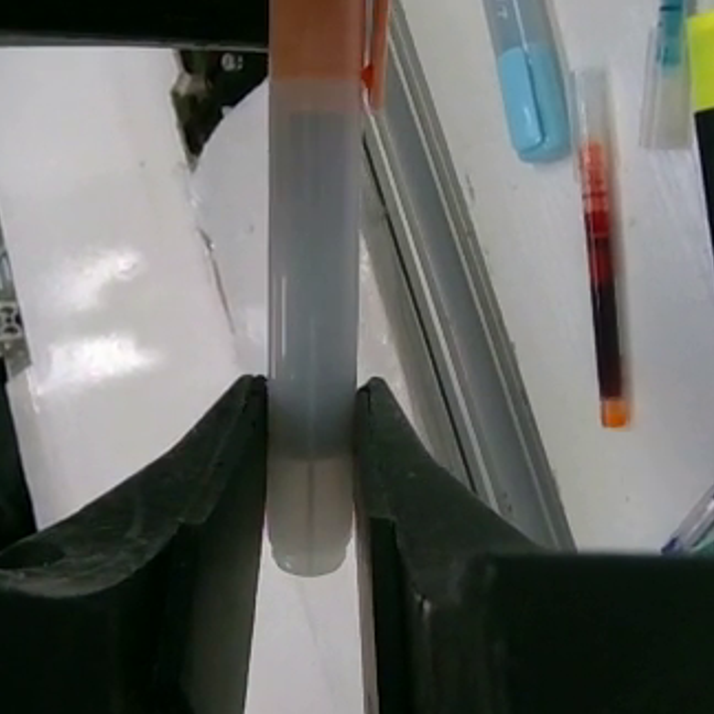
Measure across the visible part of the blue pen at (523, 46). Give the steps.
True size ≈ 2.5 cm
Edges: (495, 52), (558, 40)
Size in pixels = √((558 - 495)² + (52 - 40)²) = 64 px
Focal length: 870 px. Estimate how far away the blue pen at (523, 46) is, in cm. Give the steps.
Depth = focal length × true size / size in pixels = 870 × 2.5 / 64 = 34.0 cm
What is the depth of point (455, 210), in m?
0.403
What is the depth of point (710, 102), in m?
0.288
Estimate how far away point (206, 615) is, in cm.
7.7
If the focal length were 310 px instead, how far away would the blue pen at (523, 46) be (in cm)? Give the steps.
Depth = focal length × true size / size in pixels = 310 × 2.5 / 64 = 12.1 cm
